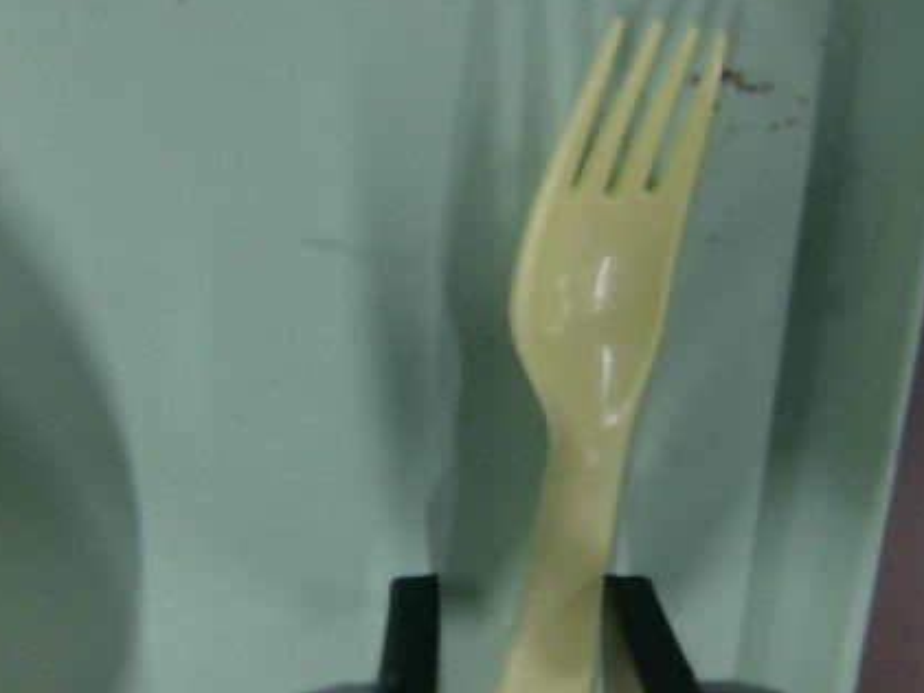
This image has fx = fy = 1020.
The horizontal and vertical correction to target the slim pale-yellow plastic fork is 1 centimetre right and 6 centimetres up.
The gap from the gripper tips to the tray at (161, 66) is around 10 centimetres.
